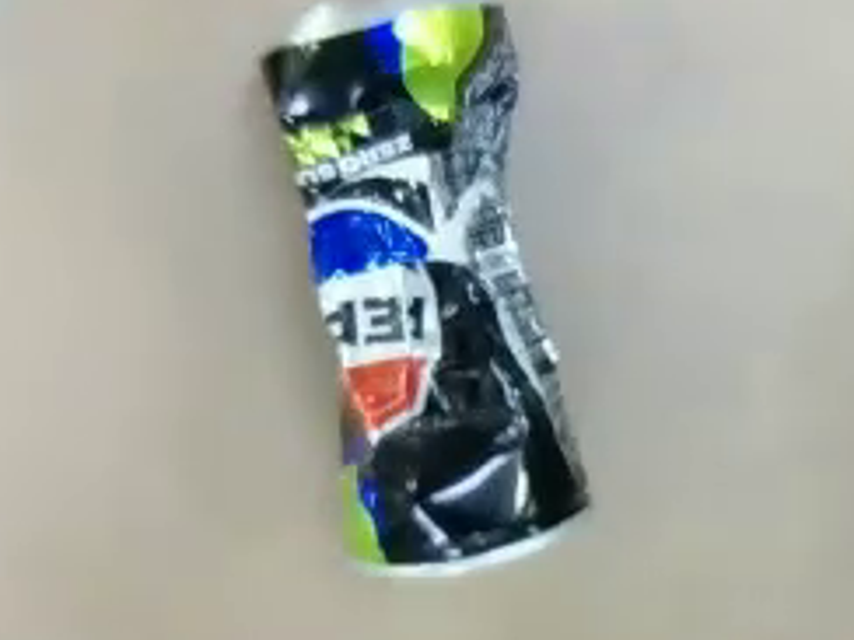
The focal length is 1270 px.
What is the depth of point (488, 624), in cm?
29.3
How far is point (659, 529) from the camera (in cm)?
29.1
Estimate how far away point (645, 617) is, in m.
0.294
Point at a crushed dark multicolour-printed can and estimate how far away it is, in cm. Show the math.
Pixel: (421, 295)
Edge pixels: (380, 5), (473, 564)
Size in pixels = √((473 - 380)² + (564 - 5)²) = 567 px
Real size ≈ 10.7 cm
Depth = focal length × real size / size in pixels = 1270 × 10.7 / 567 = 24.0 cm
